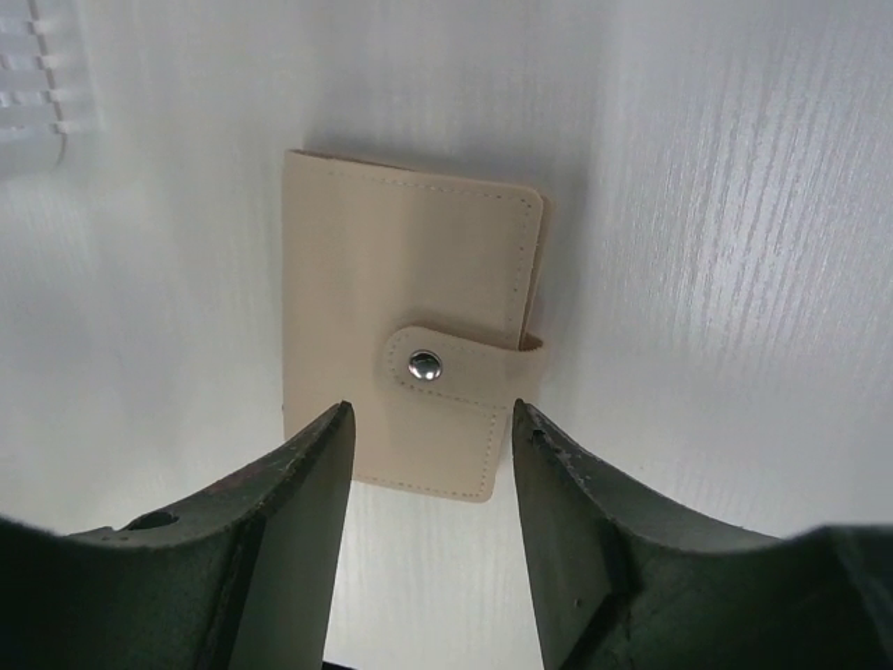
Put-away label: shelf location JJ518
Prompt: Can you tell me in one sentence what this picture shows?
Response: A beige, wallet-like case lies closed on a pale surface, with two dark gripper fingers reaching in from the bottom of the view.

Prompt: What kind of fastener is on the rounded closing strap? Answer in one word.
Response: Snap

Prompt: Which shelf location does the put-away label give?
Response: The label gives shelf location JJ518.

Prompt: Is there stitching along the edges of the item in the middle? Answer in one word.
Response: Yes

